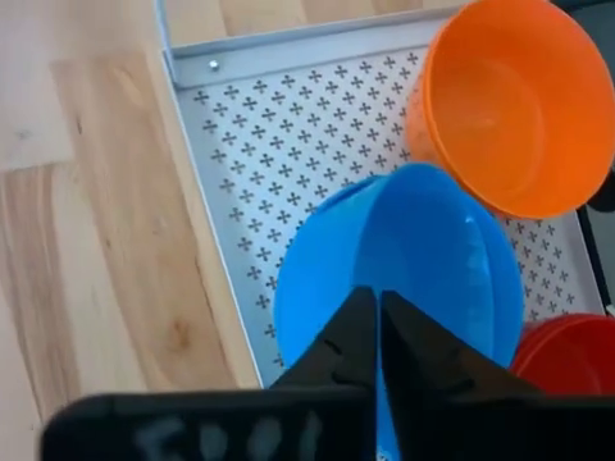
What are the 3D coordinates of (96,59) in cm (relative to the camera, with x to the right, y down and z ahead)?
(-10.4, -8.5, 21.5)

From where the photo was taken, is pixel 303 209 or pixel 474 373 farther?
pixel 303 209

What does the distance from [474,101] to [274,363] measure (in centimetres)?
18.4

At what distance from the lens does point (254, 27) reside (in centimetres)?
23.3

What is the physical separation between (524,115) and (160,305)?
0.226 metres

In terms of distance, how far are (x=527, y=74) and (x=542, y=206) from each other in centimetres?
7.8

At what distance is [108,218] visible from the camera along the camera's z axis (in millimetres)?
212

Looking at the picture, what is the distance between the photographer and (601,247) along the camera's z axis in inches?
10.56

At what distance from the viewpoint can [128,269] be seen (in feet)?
0.699

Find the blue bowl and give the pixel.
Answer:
[429, 261]

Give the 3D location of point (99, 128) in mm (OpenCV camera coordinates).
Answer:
(-102, -50, 214)

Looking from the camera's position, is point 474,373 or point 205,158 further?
point 205,158

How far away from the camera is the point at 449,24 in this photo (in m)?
0.195

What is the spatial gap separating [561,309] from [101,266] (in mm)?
275

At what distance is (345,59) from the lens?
24.1 cm

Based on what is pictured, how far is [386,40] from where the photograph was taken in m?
0.246

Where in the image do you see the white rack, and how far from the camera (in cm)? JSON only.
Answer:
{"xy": [303, 167], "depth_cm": 23.2}

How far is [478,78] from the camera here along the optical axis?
0.228 metres

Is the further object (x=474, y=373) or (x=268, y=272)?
(x=268, y=272)
